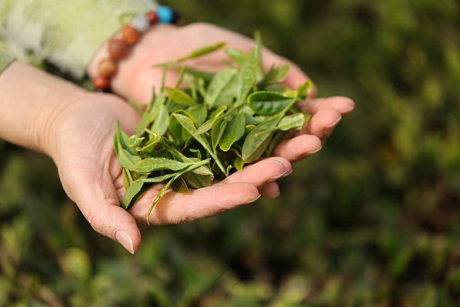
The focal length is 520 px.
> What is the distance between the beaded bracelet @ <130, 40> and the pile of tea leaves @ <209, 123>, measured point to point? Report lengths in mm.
approx 110 millimetres
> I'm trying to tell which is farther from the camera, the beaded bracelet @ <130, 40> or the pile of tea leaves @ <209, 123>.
I'd go with the beaded bracelet.
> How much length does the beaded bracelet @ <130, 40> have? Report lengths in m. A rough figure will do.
Estimated 0.07 metres.
